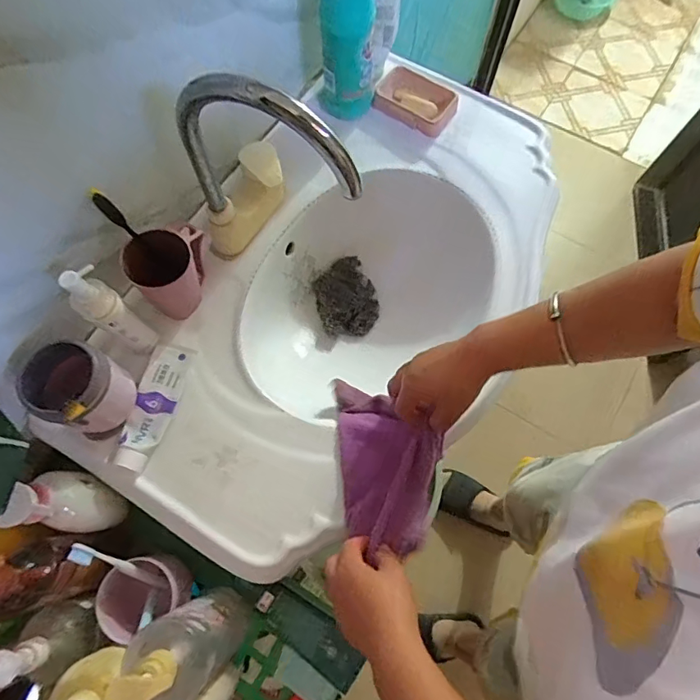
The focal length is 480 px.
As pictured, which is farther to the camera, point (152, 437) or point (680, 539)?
point (152, 437)

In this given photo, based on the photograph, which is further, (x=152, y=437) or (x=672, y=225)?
(x=672, y=225)

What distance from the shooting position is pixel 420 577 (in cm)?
133.8

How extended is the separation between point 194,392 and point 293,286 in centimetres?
24.3

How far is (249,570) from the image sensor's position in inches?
21.56

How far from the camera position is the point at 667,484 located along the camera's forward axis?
270 millimetres

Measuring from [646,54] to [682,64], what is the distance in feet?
0.400

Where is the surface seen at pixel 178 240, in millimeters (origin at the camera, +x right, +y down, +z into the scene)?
(-198, -126, 555)

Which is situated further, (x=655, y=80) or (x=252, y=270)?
(x=655, y=80)

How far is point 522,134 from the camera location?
0.737 meters

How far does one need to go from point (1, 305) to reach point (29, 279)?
0.125ft

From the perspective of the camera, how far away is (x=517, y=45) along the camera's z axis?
165.3 centimetres

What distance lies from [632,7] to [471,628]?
2.147 m

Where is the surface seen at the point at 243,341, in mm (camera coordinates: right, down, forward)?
(-144, -12, 652)

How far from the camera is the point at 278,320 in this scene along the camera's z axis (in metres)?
0.726

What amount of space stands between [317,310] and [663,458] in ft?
1.868

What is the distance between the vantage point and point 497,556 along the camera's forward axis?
1.238 m

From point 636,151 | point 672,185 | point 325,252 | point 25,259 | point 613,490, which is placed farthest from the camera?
point 636,151

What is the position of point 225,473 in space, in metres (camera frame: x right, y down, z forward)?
(-0.150, 0.149, 0.578)

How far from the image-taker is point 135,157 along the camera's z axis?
0.527m

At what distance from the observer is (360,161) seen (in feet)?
2.434

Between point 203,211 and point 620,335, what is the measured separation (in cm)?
49.1

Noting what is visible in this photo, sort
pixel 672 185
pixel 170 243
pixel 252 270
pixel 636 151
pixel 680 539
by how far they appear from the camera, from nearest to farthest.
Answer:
pixel 680 539 → pixel 170 243 → pixel 252 270 → pixel 672 185 → pixel 636 151
